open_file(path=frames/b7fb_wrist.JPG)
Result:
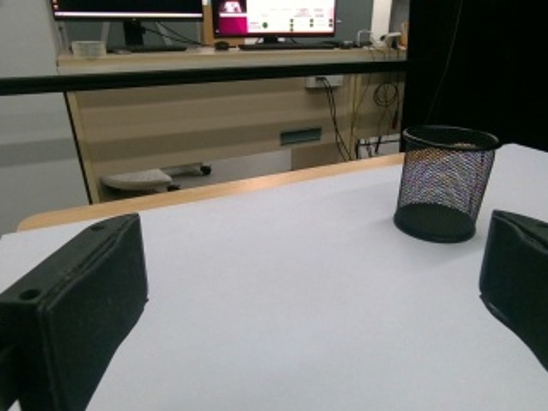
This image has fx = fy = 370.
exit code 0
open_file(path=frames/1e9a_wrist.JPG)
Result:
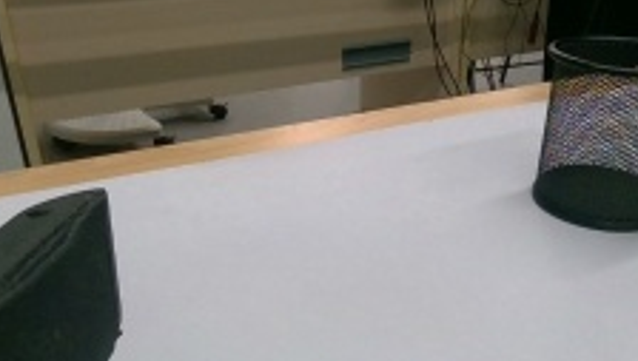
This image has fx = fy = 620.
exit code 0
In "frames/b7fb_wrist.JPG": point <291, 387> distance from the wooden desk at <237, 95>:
1.4 m
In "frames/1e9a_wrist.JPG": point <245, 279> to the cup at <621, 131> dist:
0.2 m
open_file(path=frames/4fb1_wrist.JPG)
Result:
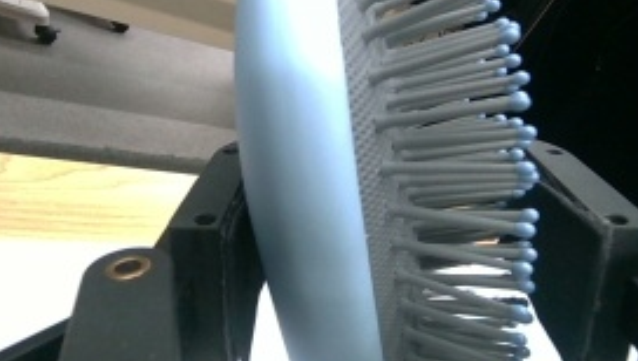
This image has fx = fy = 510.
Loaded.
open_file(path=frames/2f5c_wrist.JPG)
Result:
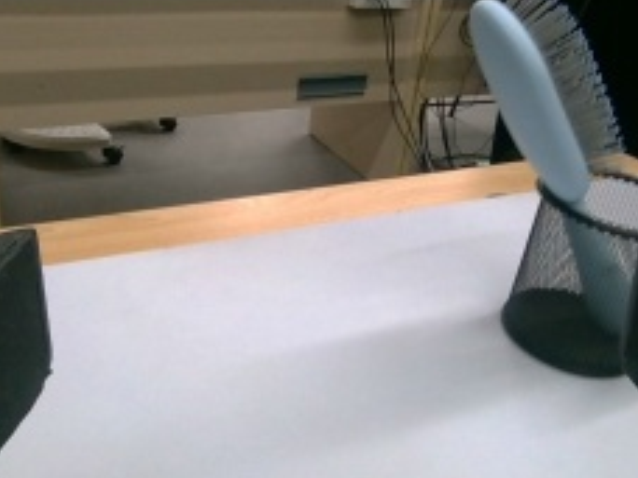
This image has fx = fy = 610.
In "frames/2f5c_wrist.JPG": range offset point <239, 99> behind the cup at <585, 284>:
1.2 m
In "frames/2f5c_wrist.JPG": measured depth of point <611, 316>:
0.3 m
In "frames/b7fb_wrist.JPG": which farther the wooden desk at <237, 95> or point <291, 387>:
The wooden desk at <237, 95>
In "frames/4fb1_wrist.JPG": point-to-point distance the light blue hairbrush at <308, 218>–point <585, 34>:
1.4 m
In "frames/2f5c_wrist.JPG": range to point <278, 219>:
0.5 m
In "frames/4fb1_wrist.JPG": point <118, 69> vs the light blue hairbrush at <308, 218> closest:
The light blue hairbrush at <308, 218>
